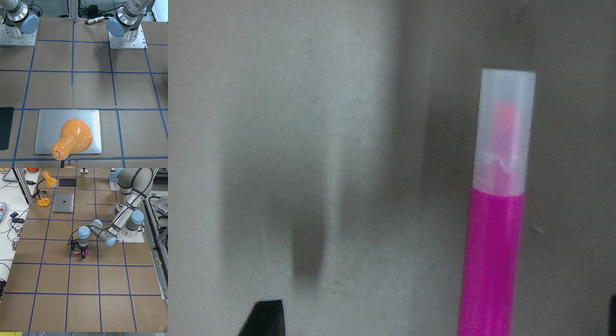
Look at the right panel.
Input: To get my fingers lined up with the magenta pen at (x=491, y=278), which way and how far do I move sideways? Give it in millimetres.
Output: right by 14
